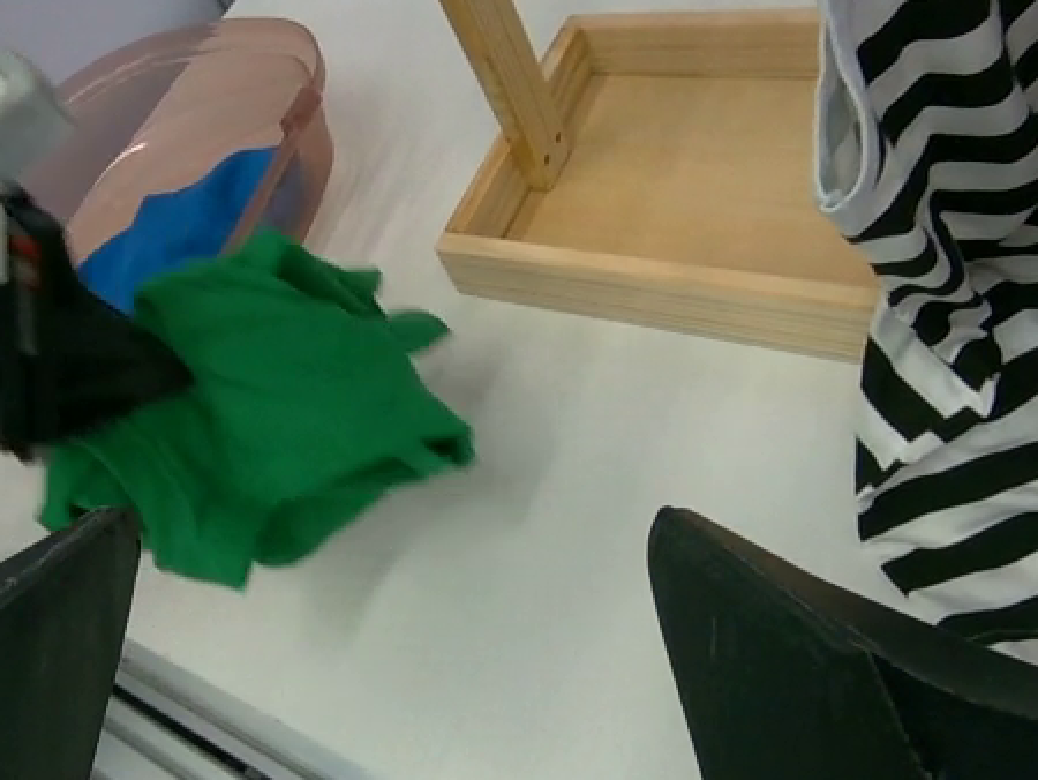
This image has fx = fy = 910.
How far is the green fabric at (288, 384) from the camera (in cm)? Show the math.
True size ≈ 16.3 cm
Opposite edges: (213, 580), (334, 268)
Size in the image = √((334 − 213)² + (580 − 268)²) = 335 px
Depth = focal length × true size ÷ size in the image = 910 × 16.3 ÷ 335 = 44.3 cm
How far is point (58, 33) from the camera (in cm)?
93.3
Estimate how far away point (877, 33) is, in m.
0.291
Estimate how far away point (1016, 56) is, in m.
0.342
